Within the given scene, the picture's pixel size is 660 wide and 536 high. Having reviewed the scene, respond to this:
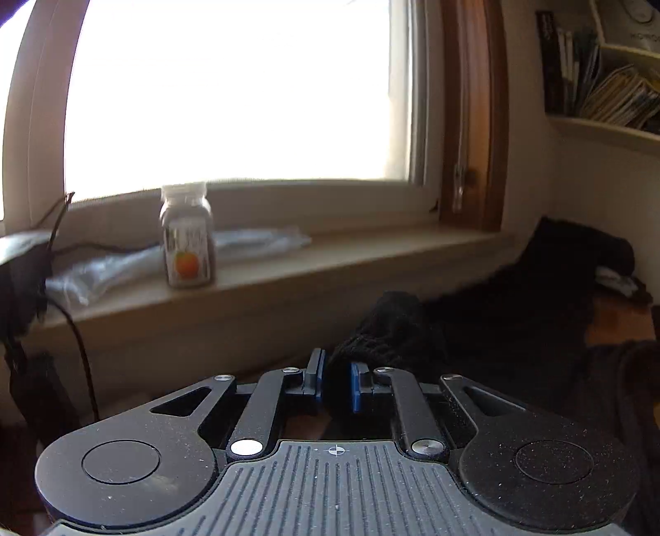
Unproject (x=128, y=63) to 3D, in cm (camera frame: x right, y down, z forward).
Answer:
(-24.6, -24.9, 22.9)

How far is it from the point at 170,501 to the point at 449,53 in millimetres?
741

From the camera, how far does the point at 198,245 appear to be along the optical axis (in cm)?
23.0

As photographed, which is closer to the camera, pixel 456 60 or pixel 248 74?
pixel 248 74

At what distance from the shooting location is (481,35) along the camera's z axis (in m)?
0.44

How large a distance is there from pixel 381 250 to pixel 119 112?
0.36 meters

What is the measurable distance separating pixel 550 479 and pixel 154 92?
432 millimetres

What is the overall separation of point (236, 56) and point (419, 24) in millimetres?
403

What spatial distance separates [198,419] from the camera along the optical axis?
0.07 meters

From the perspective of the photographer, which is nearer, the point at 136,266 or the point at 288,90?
the point at 136,266

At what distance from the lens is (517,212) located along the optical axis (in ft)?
2.14

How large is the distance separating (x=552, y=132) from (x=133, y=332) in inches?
45.05

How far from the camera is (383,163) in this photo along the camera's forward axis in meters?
0.52

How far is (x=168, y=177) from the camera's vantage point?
0.31 metres

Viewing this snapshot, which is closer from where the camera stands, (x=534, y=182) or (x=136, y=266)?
(x=136, y=266)

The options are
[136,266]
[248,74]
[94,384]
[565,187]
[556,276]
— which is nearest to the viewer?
[94,384]

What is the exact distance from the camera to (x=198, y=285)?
0.768 feet

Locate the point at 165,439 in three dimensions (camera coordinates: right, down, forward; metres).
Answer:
(-0.041, 0.038, 0.057)

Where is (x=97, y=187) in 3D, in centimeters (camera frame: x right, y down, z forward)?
(-27.6, -10.2, 25.9)

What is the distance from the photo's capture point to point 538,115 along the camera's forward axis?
25.79 inches

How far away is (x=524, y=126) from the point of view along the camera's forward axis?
1.959 ft

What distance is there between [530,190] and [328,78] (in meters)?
0.60

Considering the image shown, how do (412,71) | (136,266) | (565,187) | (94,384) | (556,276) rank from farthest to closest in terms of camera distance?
(565,187), (556,276), (412,71), (136,266), (94,384)
